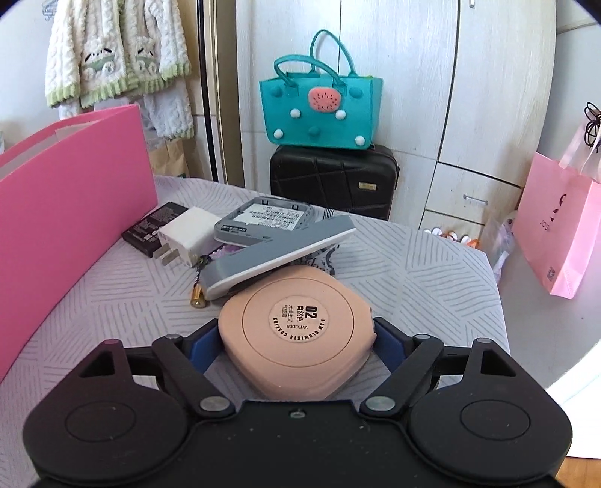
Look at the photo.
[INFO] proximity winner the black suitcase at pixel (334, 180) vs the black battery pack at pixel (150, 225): black battery pack
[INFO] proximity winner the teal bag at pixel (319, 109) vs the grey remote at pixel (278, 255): grey remote
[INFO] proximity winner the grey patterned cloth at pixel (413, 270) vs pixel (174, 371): pixel (174, 371)
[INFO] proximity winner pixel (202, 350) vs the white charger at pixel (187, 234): pixel (202, 350)
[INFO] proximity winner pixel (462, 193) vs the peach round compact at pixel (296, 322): peach round compact at pixel (296, 322)
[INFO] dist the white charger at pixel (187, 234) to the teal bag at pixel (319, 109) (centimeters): 60.3
